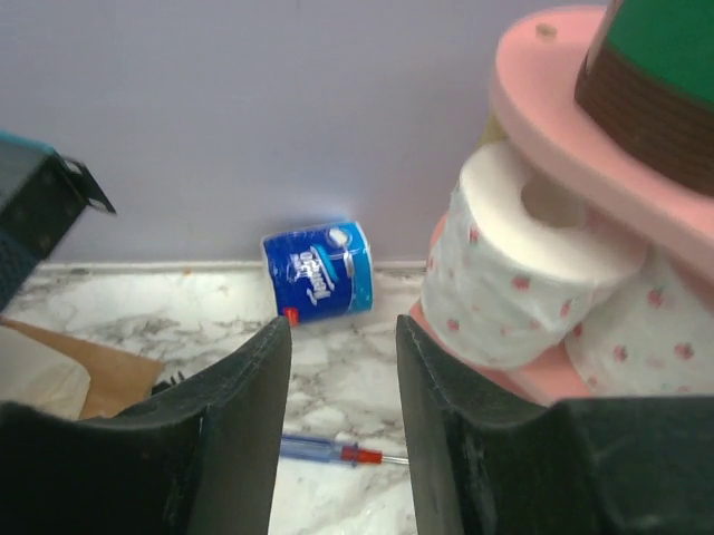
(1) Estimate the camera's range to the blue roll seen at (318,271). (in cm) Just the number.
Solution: 46.0
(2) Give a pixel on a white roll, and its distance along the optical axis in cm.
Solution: (524,279), 22.6cm
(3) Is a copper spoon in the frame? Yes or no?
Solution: no
